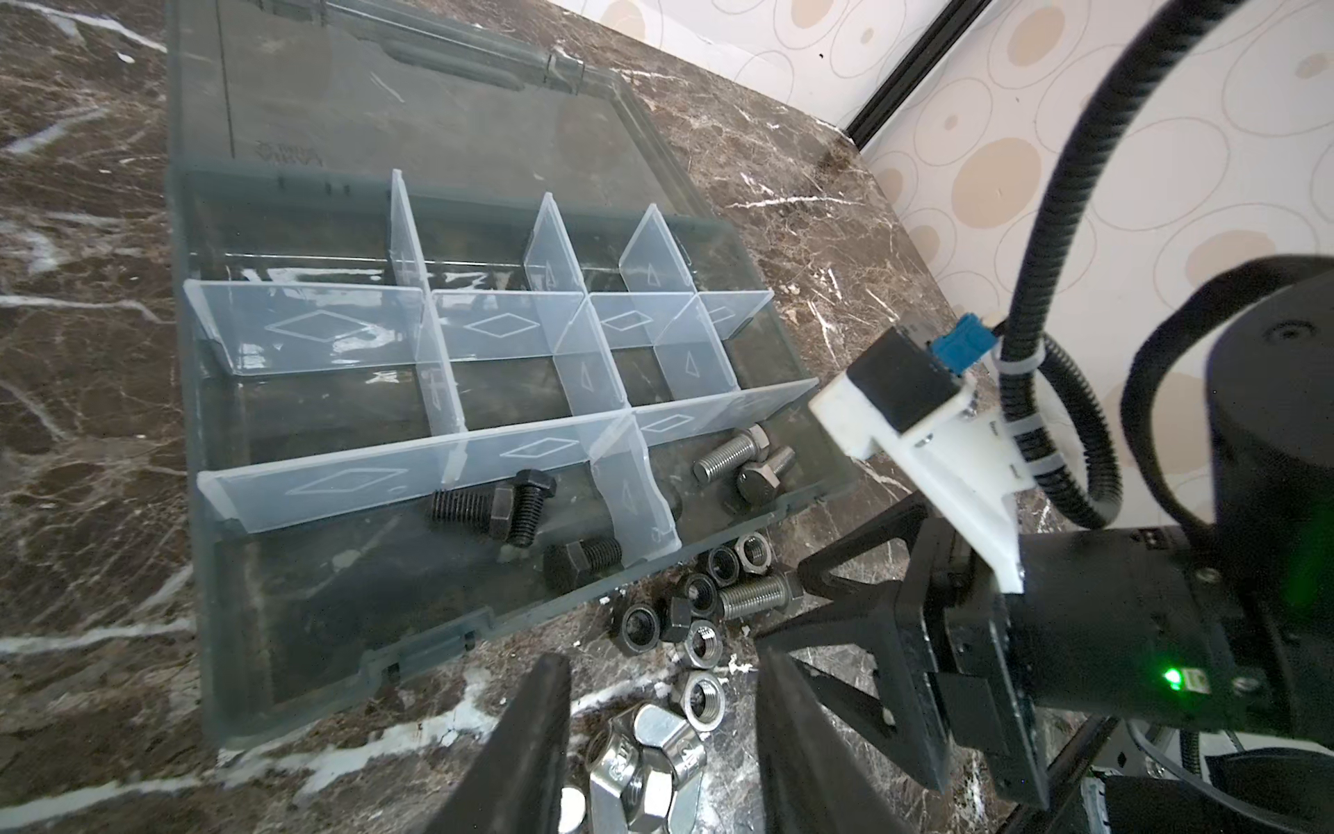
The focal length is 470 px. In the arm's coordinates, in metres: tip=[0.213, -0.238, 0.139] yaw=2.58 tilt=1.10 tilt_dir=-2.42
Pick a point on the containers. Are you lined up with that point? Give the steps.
Containers: at (506, 383)
Spot straight below the gripper: (501, 712)
Error right in the image ≈ -0.023 m
Error up in the image ≈ 0.143 m
Image right, in the arm's axes = (cos(yaw), sin(yaw)) = (cos(2.58), sin(2.58)) = (-0.846, 0.533)
Image up, in the arm's axes = (-sin(yaw), cos(yaw)) = (-0.533, -0.846)
Move = error right × image right + error up × image up = -0.023 × (-0.846, 0.533) + 0.143 × (-0.533, -0.846) = (-0.057, -0.133) m
Target = tip + move = (0.213, -0.238) + (-0.057, -0.133) = (0.156, -0.371) m
Length of the move = √((-0.057)² + (-0.133)²) = 0.145 m
Lined up (within 0.02 m)? 0.145 ≥ 0.02, so no
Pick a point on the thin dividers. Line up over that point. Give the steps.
Thin dividers: at (318, 329)
Spot straight below the gripper: (501, 712)
Error right in the image ≈ -0.101 m
Error up in the image ≈ 0.123 m
Image right, in the arm's axes = (cos(yaw), sin(yaw)) = (cos(2.58), sin(2.58)) = (-0.846, 0.533)
Image up, in the arm's axes = (-sin(yaw), cos(yaw)) = (-0.533, -0.846)
Move = error right × image right + error up × image up = -0.101 × (-0.846, 0.533) + 0.123 × (-0.533, -0.846) = (0.020, -0.158) m
Target = tip + move = (0.213, -0.238) + (0.020, -0.158) = (0.233, -0.396) m
Length of the move = √(0.020² + (-0.158)²) = 0.159 m
Lined up already (within 0.02 m)? 0.159 ≥ 0.02, so no
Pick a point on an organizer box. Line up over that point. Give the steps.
Organizer box: at (216, 577)
Spot straight below the gripper: (501, 712)
Error right in the image ≈ -0.096 m
Error up in the image ≈ 0.029 m
Image right, in the arm's axes = (cos(yaw), sin(yaw)) = (cos(2.58), sin(2.58)) = (-0.846, 0.533)
Image up, in the arm's axes = (-sin(yaw), cos(yaw)) = (-0.533, -0.846)
Move = error right × image right + error up × image up = -0.096 × (-0.846, 0.533) + 0.029 × (-0.533, -0.846) = (0.066, -0.076) m
Target = tip + move = (0.213, -0.238) + (0.066, -0.076) = (0.279, -0.314) m
Length of the move = √(0.066² + (-0.076)²) = 0.101 m
Lined up already (within 0.02 m)? 0.101 ≥ 0.02, so no
